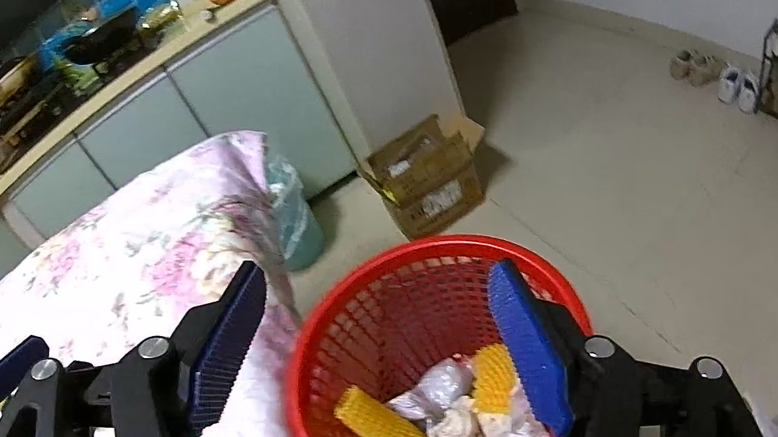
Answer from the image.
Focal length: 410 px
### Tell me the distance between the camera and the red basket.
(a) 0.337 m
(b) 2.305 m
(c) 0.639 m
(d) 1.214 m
a

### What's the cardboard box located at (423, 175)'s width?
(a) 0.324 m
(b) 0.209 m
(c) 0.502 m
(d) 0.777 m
a

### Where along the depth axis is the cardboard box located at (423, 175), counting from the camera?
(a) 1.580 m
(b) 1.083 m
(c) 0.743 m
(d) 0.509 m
b

